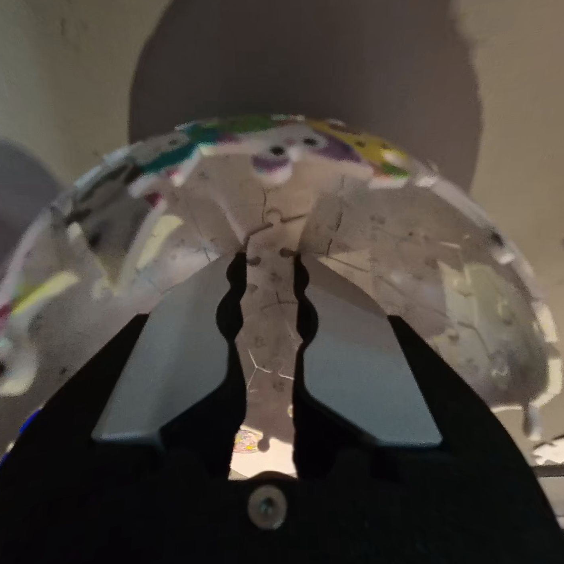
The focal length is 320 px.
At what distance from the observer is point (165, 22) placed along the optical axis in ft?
0.332

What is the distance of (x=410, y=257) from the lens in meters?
0.099

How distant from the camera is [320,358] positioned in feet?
0.262

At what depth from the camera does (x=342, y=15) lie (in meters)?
0.098

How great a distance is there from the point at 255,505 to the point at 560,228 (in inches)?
6.10

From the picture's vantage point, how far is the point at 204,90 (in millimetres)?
112

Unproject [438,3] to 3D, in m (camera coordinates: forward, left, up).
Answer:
(0.096, -0.045, 0.080)

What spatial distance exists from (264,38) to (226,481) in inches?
4.75

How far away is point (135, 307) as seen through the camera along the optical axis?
0.114m

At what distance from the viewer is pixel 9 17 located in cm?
10.2

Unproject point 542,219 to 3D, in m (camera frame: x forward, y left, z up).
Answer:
(0.134, -0.104, 0.024)

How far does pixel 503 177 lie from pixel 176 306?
4.99 inches

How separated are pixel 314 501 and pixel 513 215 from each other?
5.32 inches

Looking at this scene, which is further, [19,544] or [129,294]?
[129,294]

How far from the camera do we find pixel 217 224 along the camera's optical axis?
0.117 metres

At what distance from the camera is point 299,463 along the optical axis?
0.333 ft

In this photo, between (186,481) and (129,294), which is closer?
(186,481)

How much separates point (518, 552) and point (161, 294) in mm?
115

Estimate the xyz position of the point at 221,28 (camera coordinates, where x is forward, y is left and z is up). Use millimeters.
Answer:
(101, 19, 79)

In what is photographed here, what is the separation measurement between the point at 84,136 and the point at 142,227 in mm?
73
